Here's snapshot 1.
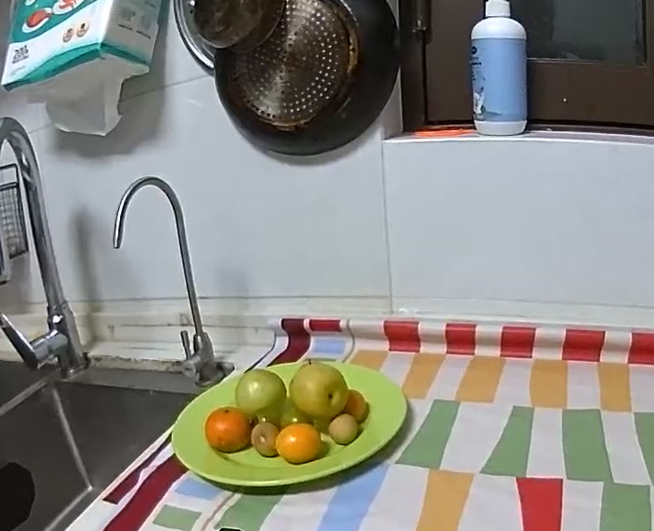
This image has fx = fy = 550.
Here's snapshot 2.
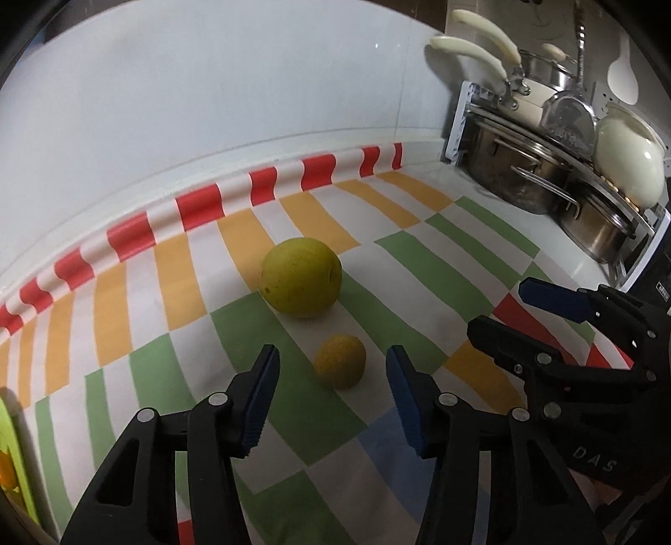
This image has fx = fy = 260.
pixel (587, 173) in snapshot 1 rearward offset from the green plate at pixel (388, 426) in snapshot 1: 8.0cm
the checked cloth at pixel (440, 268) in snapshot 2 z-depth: 20.6cm
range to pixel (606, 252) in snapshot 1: 54.7cm
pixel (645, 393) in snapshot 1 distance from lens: 47.3cm
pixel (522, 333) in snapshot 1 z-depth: 58.0cm
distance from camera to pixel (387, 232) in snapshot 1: 64.3cm
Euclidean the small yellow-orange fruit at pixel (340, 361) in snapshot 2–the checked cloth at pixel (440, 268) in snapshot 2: 13.1cm
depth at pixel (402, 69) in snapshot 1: 65.3cm
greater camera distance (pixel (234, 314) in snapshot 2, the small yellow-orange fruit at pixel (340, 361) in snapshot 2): Pixel (234, 314) in snapshot 2
